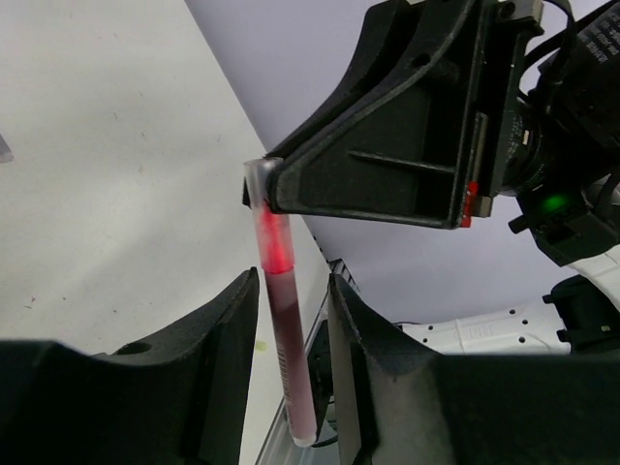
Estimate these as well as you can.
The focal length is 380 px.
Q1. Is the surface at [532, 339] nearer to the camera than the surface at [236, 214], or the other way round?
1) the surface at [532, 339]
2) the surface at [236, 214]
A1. 1

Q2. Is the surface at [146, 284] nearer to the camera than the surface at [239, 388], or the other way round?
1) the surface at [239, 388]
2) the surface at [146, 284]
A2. 1

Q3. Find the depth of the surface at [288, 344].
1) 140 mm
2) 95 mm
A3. 1

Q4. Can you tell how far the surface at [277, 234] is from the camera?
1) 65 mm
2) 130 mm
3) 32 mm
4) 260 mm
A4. 2

